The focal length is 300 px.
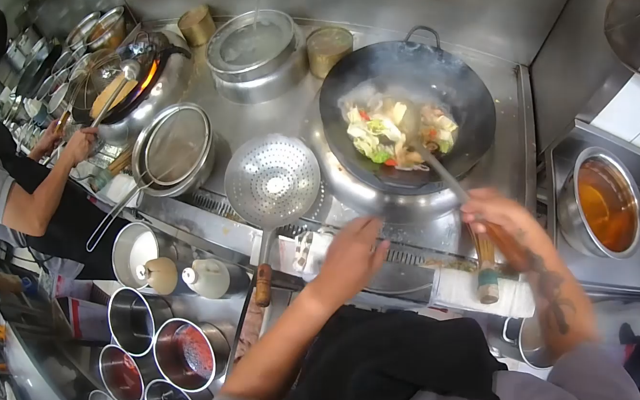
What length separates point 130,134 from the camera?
96.0 centimetres

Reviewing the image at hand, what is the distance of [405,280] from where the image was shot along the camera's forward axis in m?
0.661

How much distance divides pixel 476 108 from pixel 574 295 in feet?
1.728

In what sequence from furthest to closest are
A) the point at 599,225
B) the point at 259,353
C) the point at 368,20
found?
the point at 368,20 > the point at 599,225 > the point at 259,353

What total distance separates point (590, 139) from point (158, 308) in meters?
1.279

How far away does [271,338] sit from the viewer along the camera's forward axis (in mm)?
390

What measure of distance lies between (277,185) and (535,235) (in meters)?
0.640

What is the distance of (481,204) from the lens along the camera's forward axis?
0.429m

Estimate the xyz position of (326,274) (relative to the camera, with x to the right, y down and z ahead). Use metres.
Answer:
(0.007, 0.108, 0.421)

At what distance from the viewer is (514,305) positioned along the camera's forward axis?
0.602 metres

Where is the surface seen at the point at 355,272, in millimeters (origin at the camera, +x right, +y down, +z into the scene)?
(48, 104, 414)

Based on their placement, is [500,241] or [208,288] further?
[208,288]

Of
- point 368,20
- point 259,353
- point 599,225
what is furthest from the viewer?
point 368,20

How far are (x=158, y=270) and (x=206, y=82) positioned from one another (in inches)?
30.02

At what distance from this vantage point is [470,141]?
2.144 feet

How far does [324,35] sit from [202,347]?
97.6cm

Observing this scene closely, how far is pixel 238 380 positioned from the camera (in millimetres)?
364

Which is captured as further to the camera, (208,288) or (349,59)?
(349,59)

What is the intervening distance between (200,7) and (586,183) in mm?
1544

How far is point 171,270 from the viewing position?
0.577 m

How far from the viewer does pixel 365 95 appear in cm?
77.1

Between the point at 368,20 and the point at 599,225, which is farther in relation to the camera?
the point at 368,20

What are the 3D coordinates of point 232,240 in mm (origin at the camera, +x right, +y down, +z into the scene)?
(-239, 111, 782)
